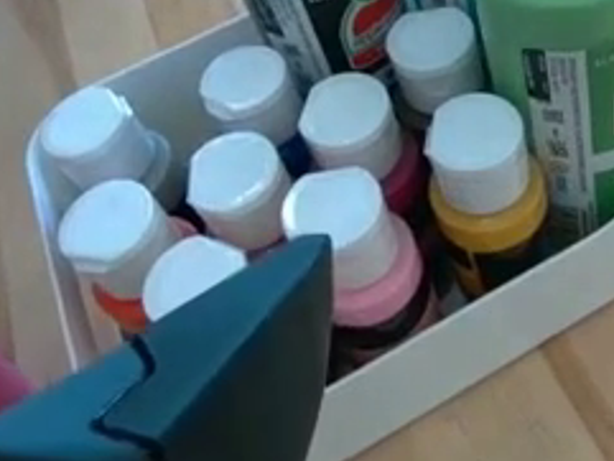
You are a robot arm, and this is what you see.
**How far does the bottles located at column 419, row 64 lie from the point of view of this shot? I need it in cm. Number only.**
24

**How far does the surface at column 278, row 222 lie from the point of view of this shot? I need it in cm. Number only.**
23

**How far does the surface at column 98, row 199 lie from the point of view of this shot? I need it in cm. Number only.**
25

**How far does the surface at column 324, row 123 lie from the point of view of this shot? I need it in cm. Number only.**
23

